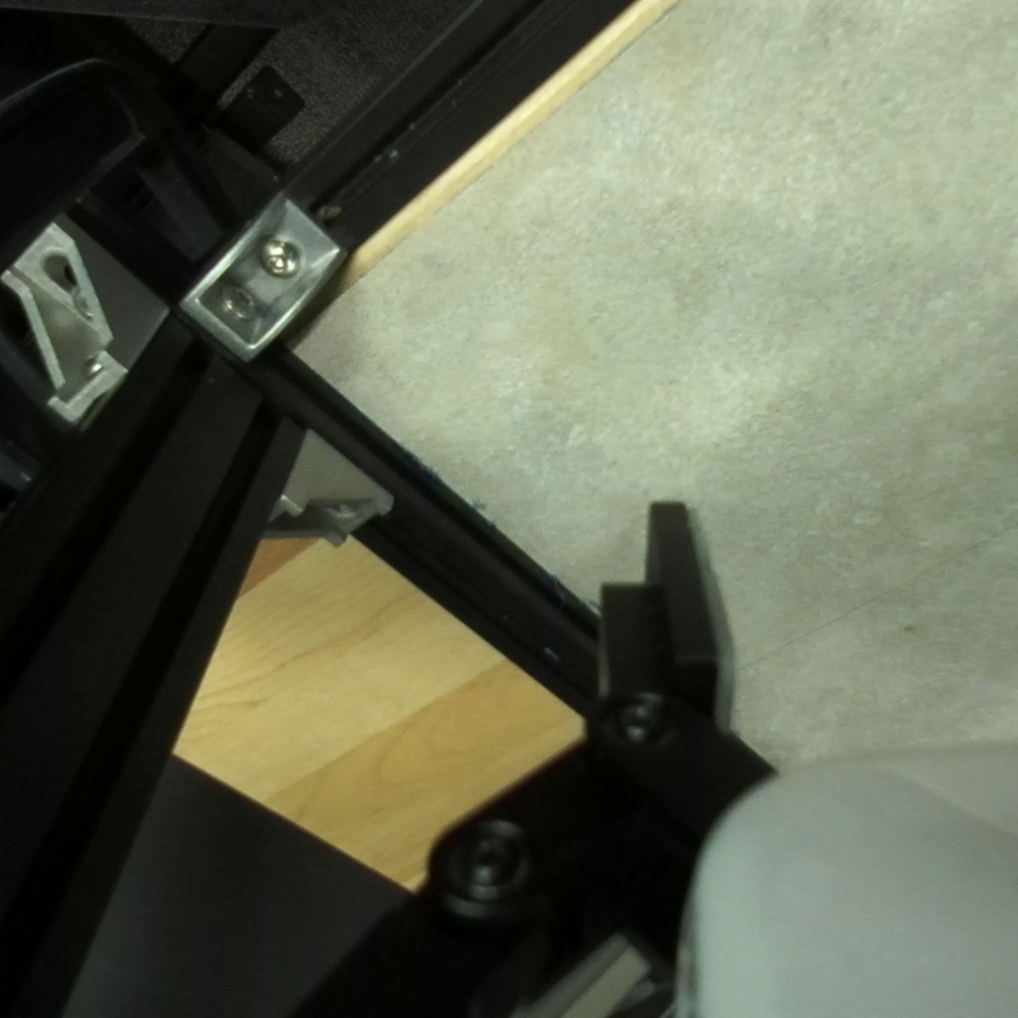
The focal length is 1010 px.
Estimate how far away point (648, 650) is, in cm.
12.4
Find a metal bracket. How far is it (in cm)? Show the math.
Position in the image: (276, 263)
Edge pixels: (214, 334), (316, 223)
Size in the image = sqrt((316 - 214)^2 + (334 - 223)^2) = 151 px
True size: about 3.4 cm
Distance from the camera = focal length * true size / size in the image = 1010 * 3.4 / 151 = 22.7 cm
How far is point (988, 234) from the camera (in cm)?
22.9
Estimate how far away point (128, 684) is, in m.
0.166
